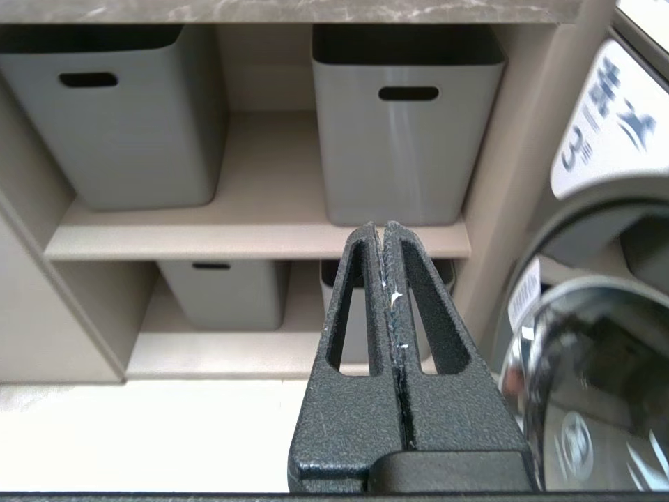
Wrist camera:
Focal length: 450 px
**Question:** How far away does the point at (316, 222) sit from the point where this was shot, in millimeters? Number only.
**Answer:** 817

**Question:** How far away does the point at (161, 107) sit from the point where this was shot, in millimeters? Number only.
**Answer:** 674

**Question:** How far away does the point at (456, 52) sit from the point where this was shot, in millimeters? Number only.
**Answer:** 688

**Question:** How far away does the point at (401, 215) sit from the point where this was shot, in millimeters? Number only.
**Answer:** 773

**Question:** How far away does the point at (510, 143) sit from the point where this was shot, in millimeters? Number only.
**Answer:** 585

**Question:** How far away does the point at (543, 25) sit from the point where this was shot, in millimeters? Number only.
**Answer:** 480

